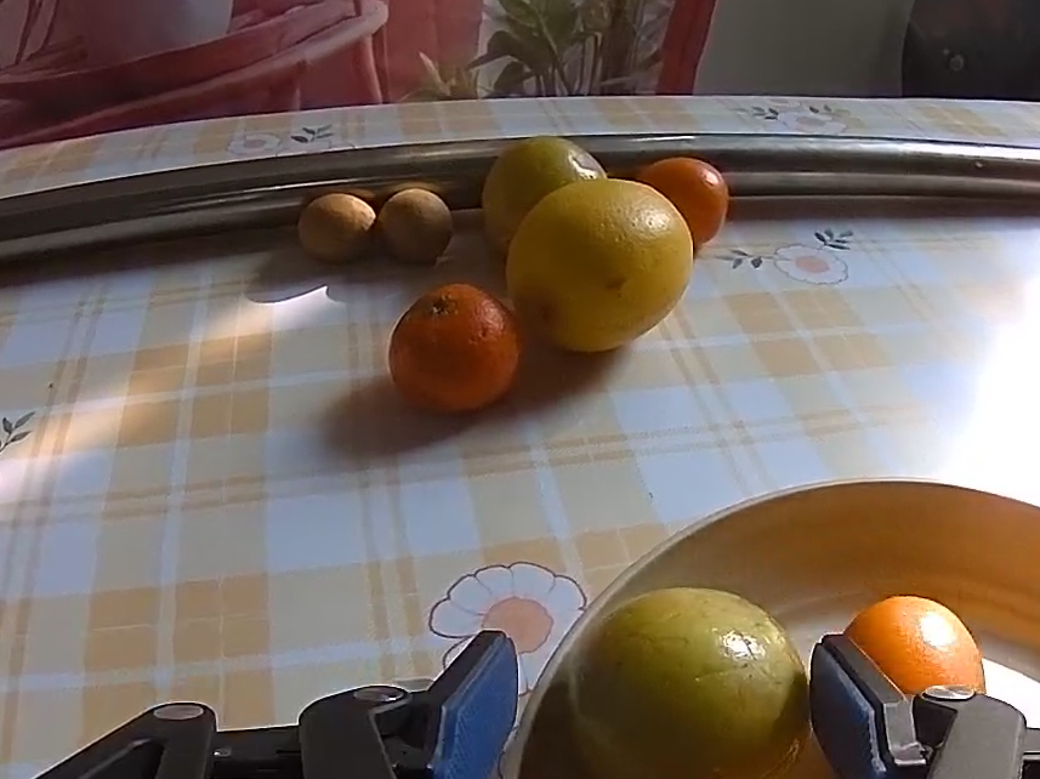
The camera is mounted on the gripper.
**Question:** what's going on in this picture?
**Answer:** a gripper with blue pads is over a checked, flowery tabletop with various round fruits on it, some of them in a round dish.

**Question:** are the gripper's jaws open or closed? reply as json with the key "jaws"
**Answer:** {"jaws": "open"}

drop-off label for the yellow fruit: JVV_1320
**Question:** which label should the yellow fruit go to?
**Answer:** the yellow fruit should go to JVV_1320.

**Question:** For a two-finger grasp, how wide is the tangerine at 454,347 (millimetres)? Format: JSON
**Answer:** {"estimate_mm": 39}

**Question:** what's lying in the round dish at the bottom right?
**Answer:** a green fruit and a small orange one are in the dish.

